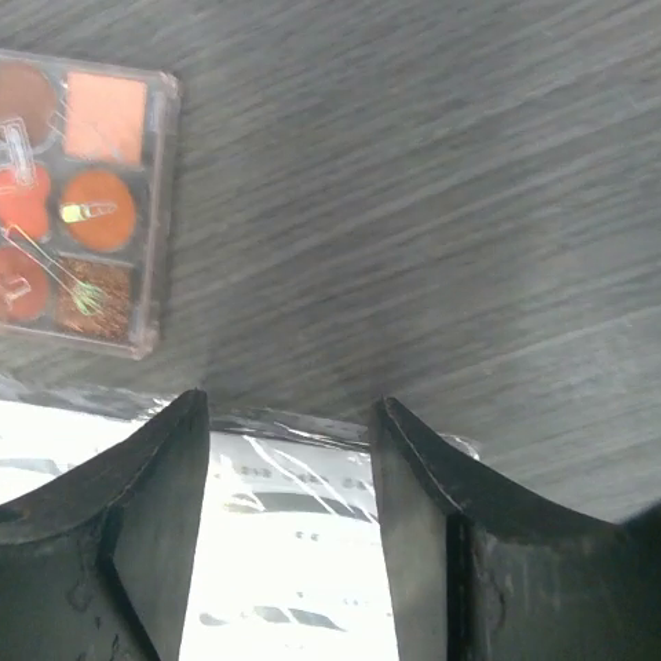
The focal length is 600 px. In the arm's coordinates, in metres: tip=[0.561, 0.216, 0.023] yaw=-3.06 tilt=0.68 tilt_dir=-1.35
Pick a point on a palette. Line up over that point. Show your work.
Palette: at (21, 141)
Where the gripper would land: (289, 405)
Gap right in the picture ≈ -0.063 m
Gap up in the picture ≈ 0.066 m
Picture right, in the arm's axes = (cos(yaw), sin(yaw)) = (cos(-3.06), sin(-3.06)) = (-0.997, -0.082)
Picture up, in the arm's axes = (-sin(yaw), cos(yaw)) = (0.082, -0.997)
Move = gap right × picture right + gap up × picture up = -0.063 × (-0.997, -0.082) + 0.066 × (0.082, -0.997) = (0.068, -0.061) m
Target = tip + move = (0.561, 0.216) + (0.068, -0.061) = (0.629, 0.155) m
Length of the move = √(0.068² + (-0.061)²) = 0.091 m
Lined up already (within 0.02 m)? 0.091 ≥ 0.02, so no
